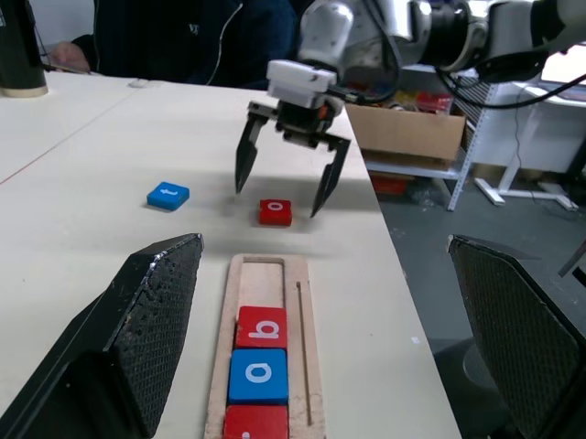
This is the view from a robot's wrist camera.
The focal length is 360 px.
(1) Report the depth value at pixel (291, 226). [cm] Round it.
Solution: 34 centimetres
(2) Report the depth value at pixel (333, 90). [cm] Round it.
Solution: 28 centimetres
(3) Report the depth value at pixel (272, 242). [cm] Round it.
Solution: 32 centimetres
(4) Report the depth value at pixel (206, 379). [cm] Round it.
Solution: 20 centimetres
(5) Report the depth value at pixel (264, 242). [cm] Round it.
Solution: 32 centimetres
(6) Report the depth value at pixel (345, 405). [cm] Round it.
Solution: 20 centimetres
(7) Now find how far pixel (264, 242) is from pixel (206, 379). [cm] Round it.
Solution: 14 centimetres
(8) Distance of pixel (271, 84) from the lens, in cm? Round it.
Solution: 28 centimetres
